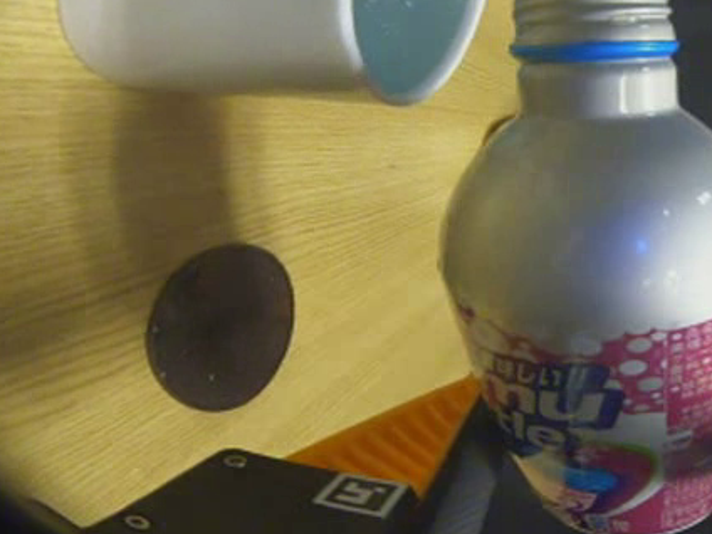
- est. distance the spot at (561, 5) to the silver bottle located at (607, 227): 43 mm
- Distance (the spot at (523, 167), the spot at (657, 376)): 49 mm
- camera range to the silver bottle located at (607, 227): 76 mm
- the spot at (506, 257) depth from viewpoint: 87 mm
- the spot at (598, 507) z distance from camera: 117 mm
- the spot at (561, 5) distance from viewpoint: 74 mm
